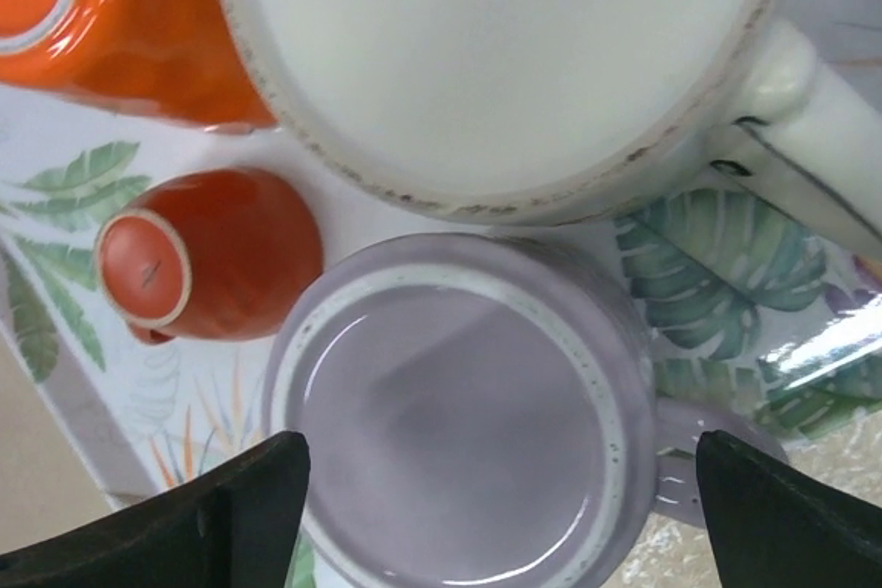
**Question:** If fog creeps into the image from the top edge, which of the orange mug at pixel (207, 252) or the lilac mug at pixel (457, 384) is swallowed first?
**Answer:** the orange mug

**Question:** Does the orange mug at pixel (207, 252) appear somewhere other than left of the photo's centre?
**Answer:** no

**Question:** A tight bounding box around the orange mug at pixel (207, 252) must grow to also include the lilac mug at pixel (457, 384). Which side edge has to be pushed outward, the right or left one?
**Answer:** right

